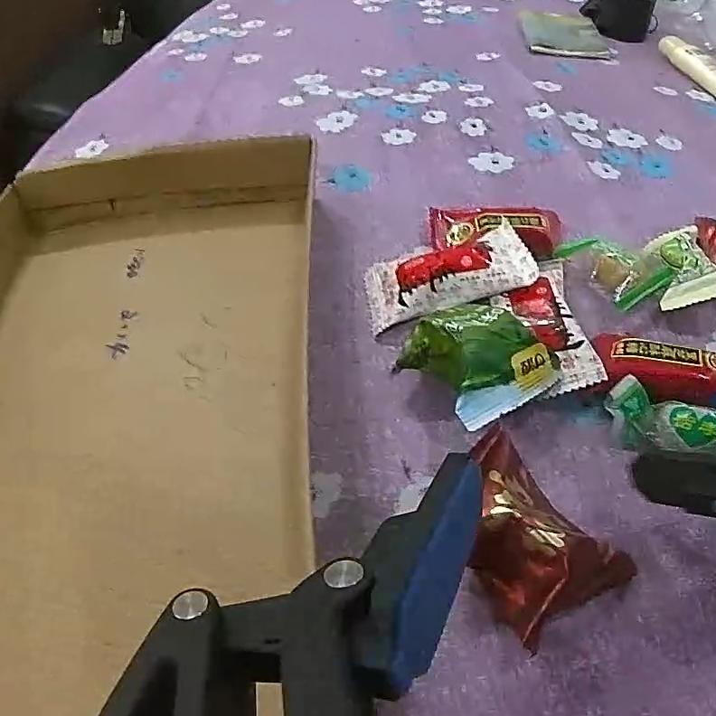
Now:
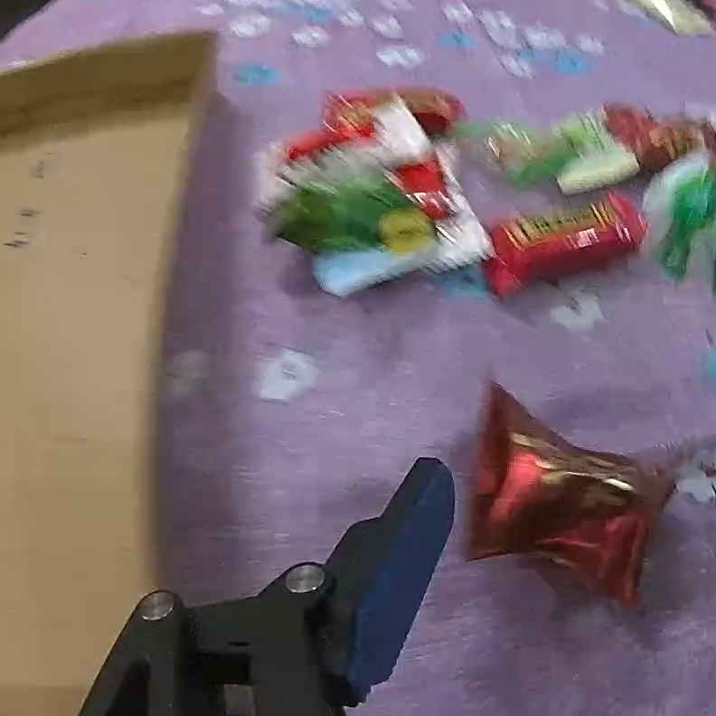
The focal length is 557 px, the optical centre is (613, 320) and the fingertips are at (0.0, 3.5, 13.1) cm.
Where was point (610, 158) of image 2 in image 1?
[705, 276]
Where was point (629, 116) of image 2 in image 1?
out of view
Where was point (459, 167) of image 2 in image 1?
[566, 289]
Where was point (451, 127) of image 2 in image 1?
[553, 245]
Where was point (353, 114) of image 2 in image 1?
[460, 233]
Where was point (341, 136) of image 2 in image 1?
[452, 260]
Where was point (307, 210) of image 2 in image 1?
[431, 342]
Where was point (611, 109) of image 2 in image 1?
[701, 224]
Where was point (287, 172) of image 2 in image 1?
[402, 294]
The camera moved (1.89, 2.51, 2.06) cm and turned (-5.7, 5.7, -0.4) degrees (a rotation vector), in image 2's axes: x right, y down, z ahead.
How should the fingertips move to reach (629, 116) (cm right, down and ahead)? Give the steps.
Match in image 1: out of view, so can't triangulate
Estimated depth ≈ 25.9 cm
Right of the camera ≈ 0.8 cm
Down from the camera ≈ -10.0 cm
From the fingertips = (right, down, depth) - fingertips = (0.8, -10.0, 25.9) - (0.0, 3.5, 13.1) = (0.8, -13.5, 12.8) cm
Between the fingers? no
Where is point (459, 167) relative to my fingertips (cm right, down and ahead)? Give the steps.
Match in image 1: (566, 289)
Lens distortion: too large to triangulate
Estimated depth ≈ 22.8 cm
Right of the camera ≈ -6.6 cm
Down from the camera ≈ -6.6 cm
From the fingertips = (right, down, depth) - fingertips = (-6.6, -6.6, 22.8) - (0.0, 3.5, 13.1) = (-6.6, -10.1, 9.7) cm
Between the fingers? no
